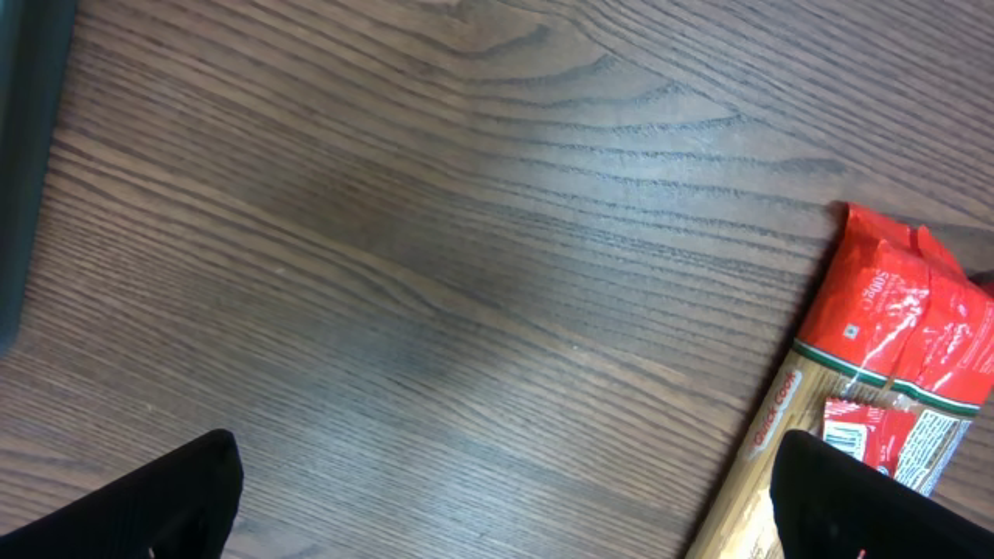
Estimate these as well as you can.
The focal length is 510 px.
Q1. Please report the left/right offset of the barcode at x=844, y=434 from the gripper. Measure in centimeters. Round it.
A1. Roughly 15 centimetres right for the barcode at x=844, y=434.

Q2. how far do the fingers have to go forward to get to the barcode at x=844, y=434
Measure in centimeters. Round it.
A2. Approx. 9 centimetres.

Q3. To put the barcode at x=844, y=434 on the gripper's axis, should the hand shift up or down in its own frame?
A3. You'd move down.

